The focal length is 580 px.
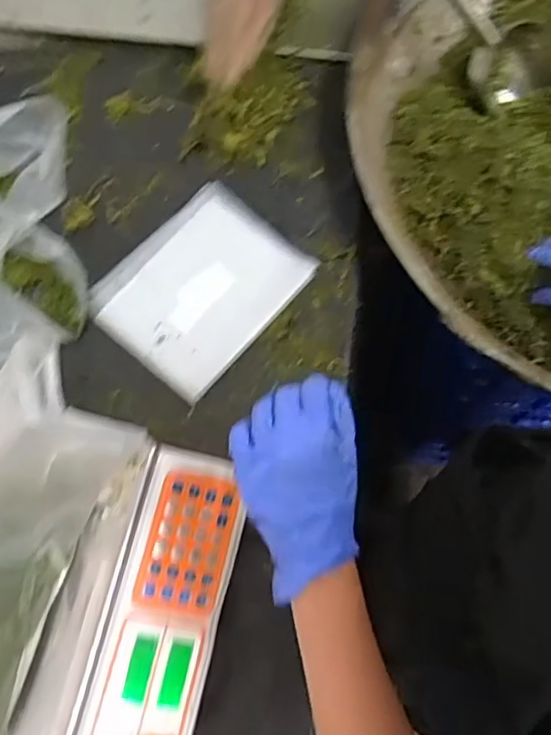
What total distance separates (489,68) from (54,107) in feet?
1.912

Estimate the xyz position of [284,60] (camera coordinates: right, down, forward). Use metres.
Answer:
(0.011, -0.404, 0.763)

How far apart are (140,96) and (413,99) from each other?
37.5cm

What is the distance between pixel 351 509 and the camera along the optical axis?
1.253ft

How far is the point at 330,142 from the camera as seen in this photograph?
73.9cm

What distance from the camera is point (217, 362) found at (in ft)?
2.085

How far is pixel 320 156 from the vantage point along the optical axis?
73.2 centimetres

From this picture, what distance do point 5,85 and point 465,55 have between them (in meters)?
0.635

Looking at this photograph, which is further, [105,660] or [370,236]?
[370,236]

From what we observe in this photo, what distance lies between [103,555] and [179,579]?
7.2cm

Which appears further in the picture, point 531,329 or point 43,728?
point 531,329

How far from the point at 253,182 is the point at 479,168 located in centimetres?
27.1

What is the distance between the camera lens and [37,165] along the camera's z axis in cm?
61.4

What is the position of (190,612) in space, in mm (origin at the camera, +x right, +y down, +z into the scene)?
(-76, 219, 515)

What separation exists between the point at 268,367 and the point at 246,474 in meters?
0.268

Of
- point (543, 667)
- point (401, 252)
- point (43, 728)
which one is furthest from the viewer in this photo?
point (401, 252)

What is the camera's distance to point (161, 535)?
518 millimetres

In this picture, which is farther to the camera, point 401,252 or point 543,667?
point 401,252

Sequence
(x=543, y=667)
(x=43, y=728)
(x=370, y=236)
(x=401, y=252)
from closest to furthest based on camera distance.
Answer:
(x=543, y=667)
(x=43, y=728)
(x=401, y=252)
(x=370, y=236)

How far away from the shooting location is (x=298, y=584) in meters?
0.378

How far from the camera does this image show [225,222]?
2.272 feet

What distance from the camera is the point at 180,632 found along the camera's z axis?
0.511 meters

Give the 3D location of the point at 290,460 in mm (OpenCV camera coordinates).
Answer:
(9, 59, 369)
